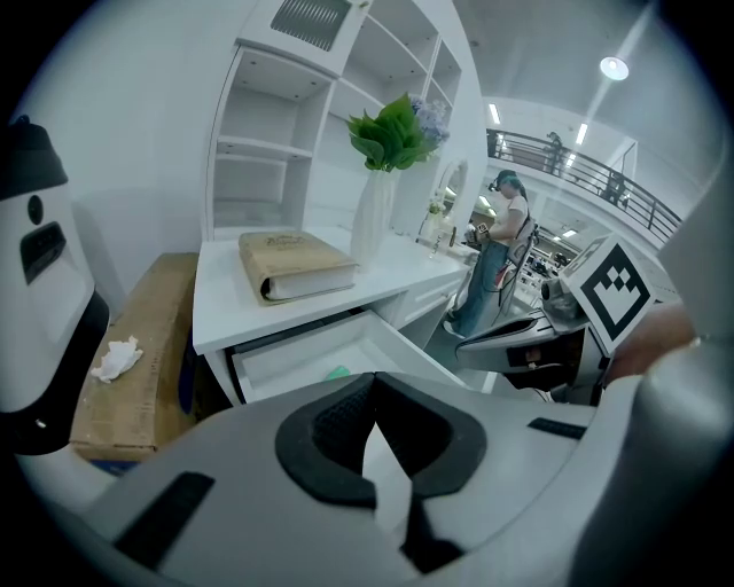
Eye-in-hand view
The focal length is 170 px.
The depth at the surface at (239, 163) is 17.0 in.
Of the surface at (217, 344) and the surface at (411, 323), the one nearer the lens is the surface at (217, 344).
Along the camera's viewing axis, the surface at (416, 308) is 20.7 in out.
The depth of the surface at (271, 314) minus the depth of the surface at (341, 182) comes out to -21.8 in.
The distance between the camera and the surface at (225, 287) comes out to 8.5 in.
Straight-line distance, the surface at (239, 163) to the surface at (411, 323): 47.6 in.
